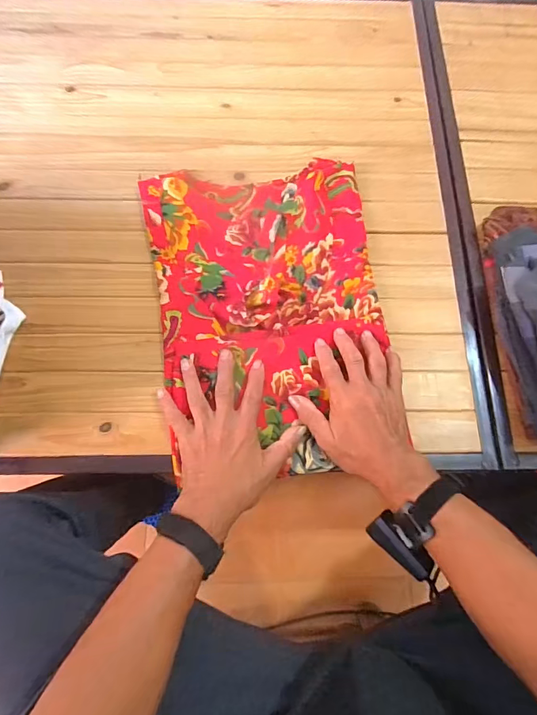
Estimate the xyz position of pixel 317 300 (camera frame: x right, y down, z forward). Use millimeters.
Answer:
(63, -74, 529)

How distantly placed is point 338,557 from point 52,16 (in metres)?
1.085

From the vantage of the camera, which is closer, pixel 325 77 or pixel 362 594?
pixel 325 77

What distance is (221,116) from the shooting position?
0.616 meters

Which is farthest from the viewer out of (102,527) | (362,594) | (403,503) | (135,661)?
(362,594)

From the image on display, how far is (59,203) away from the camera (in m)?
0.571

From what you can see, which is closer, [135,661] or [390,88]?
[135,661]

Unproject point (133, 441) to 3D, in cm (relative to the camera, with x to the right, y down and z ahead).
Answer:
(-16.0, 9.9, 48.9)

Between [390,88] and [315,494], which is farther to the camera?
[315,494]

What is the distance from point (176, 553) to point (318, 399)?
22.5 cm

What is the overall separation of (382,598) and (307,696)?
0.459m

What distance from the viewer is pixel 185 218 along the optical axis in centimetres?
53.9

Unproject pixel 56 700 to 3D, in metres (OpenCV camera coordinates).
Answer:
(-0.149, 0.241, 0.294)

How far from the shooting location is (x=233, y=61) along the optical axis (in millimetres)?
642

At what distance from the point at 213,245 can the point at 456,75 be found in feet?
1.583

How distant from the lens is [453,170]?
1.948 ft

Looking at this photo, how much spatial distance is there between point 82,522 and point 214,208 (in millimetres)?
428

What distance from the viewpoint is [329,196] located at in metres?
0.568

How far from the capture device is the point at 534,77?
2.064 feet

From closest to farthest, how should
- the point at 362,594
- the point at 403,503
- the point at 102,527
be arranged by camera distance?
the point at 403,503 → the point at 102,527 → the point at 362,594

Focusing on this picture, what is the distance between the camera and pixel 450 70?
0.648 metres

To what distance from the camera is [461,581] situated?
1.167ft

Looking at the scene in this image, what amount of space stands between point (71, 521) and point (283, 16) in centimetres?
82.0
